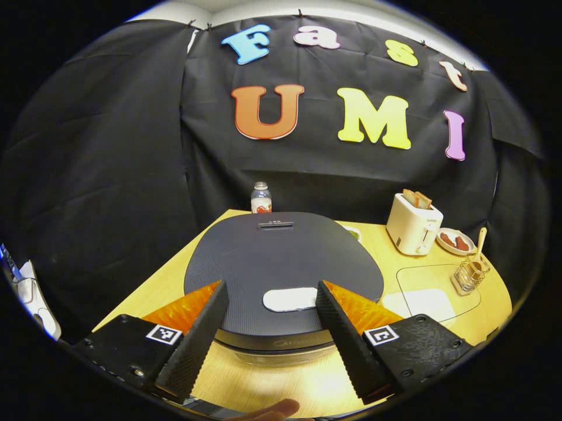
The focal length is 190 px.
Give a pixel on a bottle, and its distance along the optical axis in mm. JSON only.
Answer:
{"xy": [260, 199], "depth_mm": 555}

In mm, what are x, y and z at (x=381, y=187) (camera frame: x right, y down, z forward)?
(449, -119, 744)

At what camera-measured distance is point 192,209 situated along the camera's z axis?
0.908 meters

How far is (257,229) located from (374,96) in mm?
832

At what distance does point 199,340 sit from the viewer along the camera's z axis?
0.068 metres

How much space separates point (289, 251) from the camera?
0.203 metres

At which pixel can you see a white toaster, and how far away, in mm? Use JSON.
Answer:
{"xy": [414, 225], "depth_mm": 440}

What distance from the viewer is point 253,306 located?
0.427 feet

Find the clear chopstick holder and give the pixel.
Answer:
(468, 276)

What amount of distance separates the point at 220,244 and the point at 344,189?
682mm

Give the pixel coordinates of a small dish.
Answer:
(353, 233)

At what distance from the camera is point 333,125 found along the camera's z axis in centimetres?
69.0

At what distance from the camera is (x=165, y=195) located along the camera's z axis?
0.764m

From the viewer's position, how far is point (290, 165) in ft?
2.539

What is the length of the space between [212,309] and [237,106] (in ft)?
2.800

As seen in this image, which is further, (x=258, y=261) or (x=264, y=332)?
(x=258, y=261)

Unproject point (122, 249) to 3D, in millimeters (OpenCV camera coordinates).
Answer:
(-733, 203, 611)

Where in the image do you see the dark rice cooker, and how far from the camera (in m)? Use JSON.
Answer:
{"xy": [280, 258], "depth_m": 0.192}

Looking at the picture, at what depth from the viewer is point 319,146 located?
0.731 m

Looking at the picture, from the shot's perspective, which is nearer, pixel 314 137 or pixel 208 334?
pixel 208 334

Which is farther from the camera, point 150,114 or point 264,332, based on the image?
point 150,114

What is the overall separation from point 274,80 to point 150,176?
0.730 m

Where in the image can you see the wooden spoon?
(480,241)
